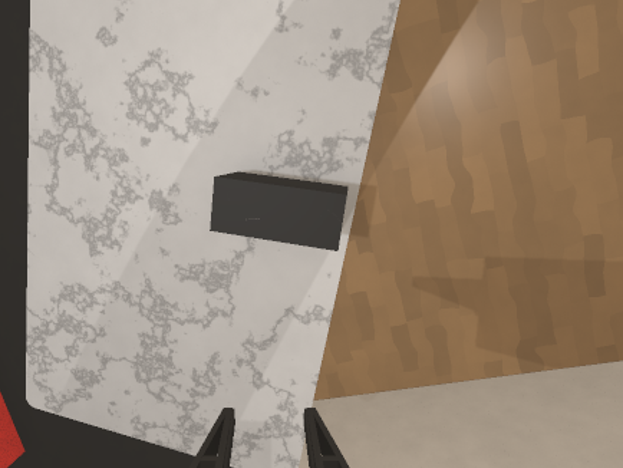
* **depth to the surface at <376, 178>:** 0.39 m
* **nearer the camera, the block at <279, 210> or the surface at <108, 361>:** The block at <279, 210>
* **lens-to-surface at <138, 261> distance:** 0.44 m
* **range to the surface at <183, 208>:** 0.42 m
